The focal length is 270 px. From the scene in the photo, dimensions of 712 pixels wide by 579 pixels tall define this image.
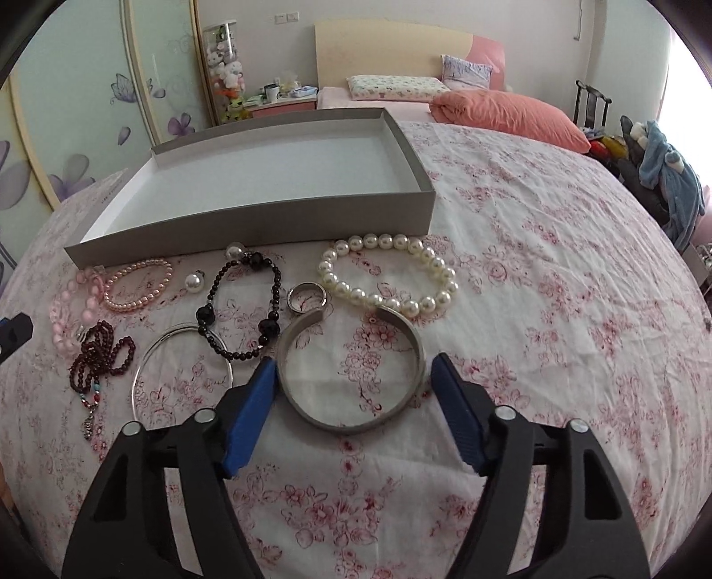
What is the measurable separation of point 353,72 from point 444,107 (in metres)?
0.95

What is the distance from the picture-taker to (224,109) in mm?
1583

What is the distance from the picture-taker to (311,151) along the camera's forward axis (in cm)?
26.4

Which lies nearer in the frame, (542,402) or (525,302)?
(542,402)

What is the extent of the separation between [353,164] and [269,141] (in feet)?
0.42

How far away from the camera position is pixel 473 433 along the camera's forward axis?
0.07 meters

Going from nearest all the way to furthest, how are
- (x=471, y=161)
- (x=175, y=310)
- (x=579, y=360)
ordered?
1. (x=579, y=360)
2. (x=175, y=310)
3. (x=471, y=161)

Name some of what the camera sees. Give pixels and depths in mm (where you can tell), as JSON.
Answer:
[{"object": "open grey metal cuff bangle", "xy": [351, 369]}, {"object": "floral worktop", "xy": [556, 311], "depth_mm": 138}, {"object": "shallow grey cardboard tray", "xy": [249, 222], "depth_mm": 156}]

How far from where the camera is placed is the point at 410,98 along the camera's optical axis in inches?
54.15

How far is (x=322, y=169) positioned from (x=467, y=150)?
177 mm

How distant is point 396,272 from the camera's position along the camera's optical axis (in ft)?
0.53

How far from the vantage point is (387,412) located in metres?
0.11

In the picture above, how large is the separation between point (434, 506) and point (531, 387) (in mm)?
75

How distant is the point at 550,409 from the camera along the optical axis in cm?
10.3

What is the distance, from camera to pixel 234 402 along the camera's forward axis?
3.18 inches

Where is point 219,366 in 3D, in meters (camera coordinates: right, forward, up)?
(-0.069, 0.123, -0.039)

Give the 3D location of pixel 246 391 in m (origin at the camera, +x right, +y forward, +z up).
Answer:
(-0.039, 0.088, -0.036)

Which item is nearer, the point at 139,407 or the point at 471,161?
the point at 139,407
